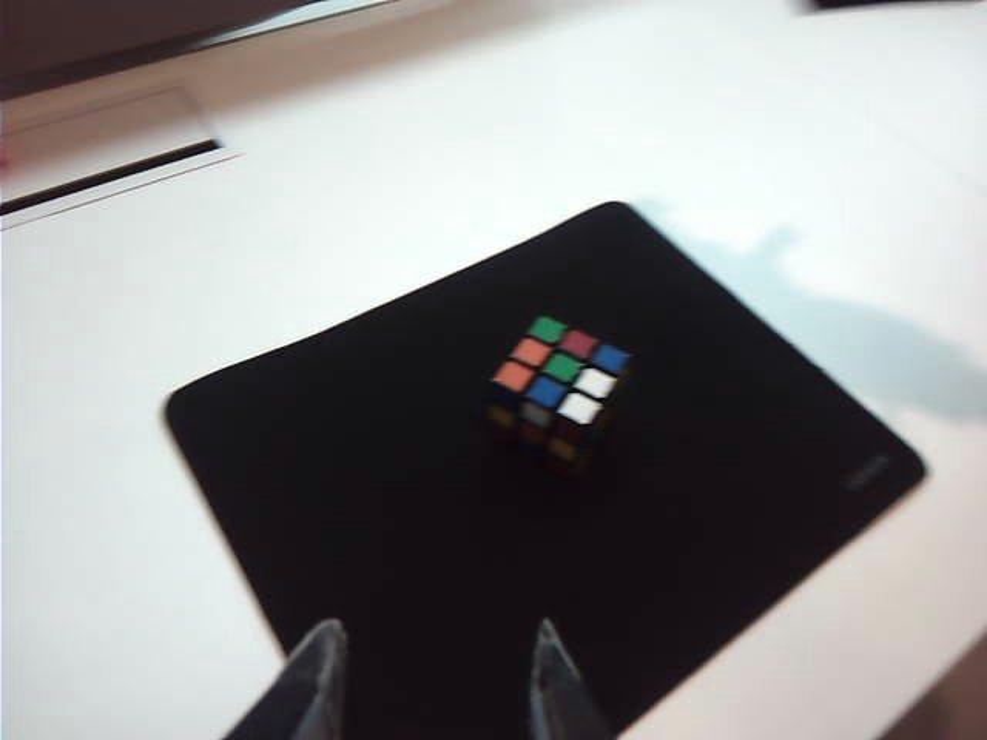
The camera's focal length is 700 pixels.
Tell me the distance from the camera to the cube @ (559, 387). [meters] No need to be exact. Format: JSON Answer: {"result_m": 0.36}
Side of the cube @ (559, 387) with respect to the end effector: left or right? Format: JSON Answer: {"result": "right"}
